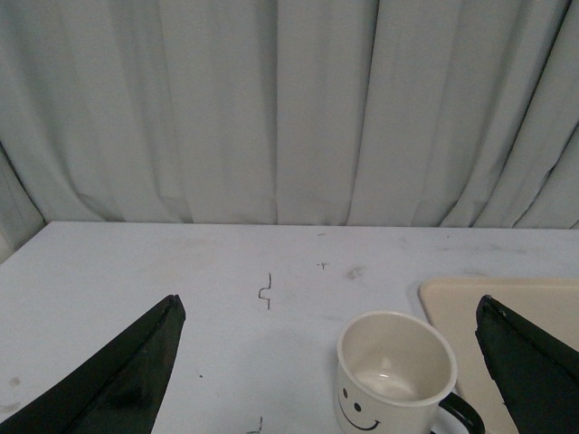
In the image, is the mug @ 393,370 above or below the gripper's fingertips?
below
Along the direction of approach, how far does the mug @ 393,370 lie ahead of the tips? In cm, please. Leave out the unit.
16.7
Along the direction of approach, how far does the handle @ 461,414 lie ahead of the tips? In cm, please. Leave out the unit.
8.4
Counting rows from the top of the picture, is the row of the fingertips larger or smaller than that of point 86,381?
smaller
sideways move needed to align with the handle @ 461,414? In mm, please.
right 122
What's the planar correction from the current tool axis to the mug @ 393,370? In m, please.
right 0.098, down 0.248
